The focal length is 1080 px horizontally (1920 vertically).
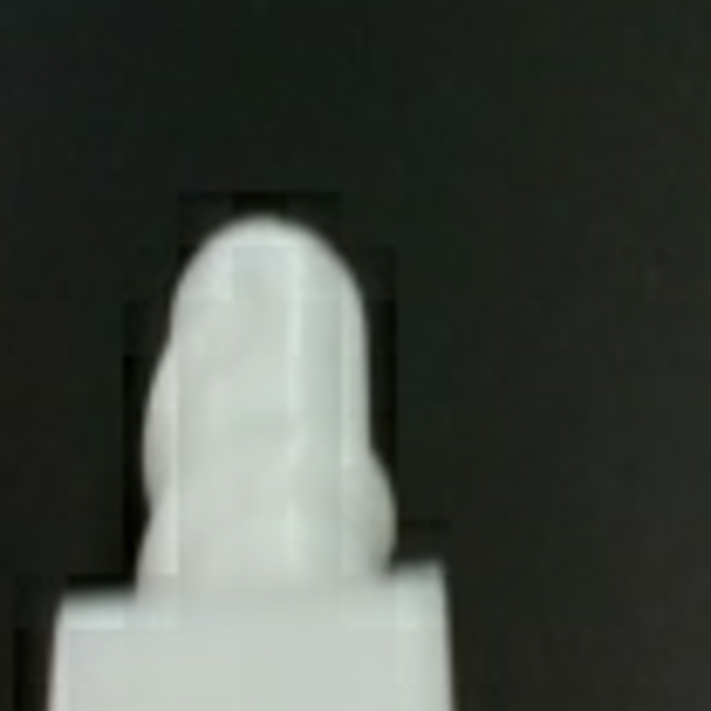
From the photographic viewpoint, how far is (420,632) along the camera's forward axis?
0.081m

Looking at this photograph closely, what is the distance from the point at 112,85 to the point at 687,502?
0.255 feet

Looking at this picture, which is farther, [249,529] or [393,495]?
[393,495]

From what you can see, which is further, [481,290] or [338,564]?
[481,290]

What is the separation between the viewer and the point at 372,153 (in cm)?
13.8

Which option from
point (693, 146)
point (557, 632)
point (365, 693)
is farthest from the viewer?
point (693, 146)

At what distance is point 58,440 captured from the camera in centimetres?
12.4

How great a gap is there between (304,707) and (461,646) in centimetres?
3.8

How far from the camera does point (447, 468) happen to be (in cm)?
12.2

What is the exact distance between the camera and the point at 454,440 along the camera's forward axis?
12.3 cm

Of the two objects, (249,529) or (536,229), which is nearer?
(249,529)

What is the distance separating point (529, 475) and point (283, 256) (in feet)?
0.112

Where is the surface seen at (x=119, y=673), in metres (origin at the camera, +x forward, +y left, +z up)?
(0.080, 0.018, -0.013)

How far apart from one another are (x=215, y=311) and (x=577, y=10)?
6.6cm

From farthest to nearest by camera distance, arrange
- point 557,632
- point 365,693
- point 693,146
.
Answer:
point 693,146, point 557,632, point 365,693

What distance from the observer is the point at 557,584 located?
0.116m

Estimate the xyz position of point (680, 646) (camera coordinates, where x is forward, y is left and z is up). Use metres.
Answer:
(0.114, -0.034, -0.017)

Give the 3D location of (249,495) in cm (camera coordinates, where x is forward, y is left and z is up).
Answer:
(9.1, 0.9, -0.7)

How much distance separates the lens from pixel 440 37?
0.474 feet

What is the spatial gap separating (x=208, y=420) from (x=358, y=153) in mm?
48

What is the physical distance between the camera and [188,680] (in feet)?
0.262

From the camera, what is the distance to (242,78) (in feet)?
0.468
